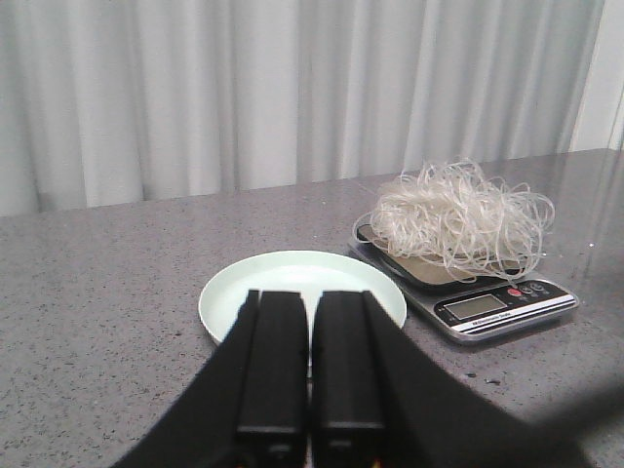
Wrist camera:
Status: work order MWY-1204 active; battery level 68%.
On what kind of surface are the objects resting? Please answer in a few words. A grey speckled tabletop
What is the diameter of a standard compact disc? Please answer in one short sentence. A standard compact disc is 12 centimetres in diameter.
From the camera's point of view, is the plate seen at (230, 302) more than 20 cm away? Yes.
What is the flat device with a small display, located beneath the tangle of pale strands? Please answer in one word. Scale
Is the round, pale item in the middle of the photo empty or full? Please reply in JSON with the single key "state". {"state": "empty"}
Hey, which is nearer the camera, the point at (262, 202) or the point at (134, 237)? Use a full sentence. Between the point at (134, 237) and the point at (262, 202), the nearer to the camera turns out to be the point at (134, 237).
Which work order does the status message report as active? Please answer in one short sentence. The active work order is MWY-1204.
